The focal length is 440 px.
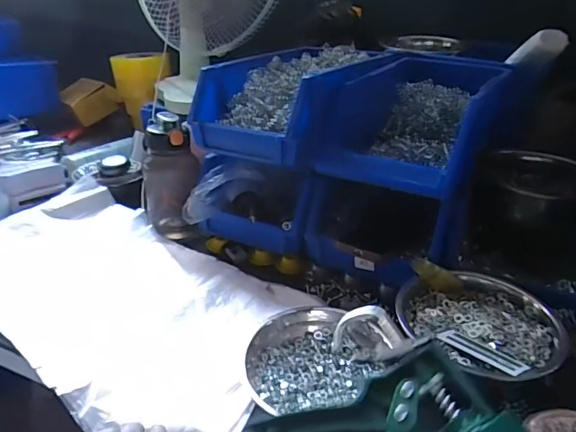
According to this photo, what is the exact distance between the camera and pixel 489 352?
1.534 ft

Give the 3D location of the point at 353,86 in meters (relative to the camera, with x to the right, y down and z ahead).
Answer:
(0.100, -0.200, 0.680)

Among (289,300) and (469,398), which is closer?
(469,398)

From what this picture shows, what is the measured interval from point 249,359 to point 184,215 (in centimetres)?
30.7

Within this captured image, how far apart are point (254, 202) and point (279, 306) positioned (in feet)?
0.685

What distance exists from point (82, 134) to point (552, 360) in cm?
123.7

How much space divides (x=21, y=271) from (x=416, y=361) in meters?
0.627

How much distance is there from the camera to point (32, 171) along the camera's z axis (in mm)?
884

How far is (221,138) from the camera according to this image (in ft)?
2.274

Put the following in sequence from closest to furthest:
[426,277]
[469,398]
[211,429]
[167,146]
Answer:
[469,398] → [211,429] → [426,277] → [167,146]

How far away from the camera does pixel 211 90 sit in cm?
70.9

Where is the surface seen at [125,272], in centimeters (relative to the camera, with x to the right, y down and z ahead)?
(-25.3, 8.9, 70.9)

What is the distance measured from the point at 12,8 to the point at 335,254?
6.182ft

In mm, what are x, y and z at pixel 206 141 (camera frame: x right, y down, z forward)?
(-128, -116, 705)

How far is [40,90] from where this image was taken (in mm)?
1325

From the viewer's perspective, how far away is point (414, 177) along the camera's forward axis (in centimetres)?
59.1

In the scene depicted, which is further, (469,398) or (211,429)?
(211,429)

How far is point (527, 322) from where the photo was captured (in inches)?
20.22

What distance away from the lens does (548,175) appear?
2.419 ft

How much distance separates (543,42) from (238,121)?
51.4 cm

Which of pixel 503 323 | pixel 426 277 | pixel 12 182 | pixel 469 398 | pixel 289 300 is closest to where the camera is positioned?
pixel 469 398

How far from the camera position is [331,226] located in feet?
2.483

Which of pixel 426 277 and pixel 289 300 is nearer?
pixel 426 277
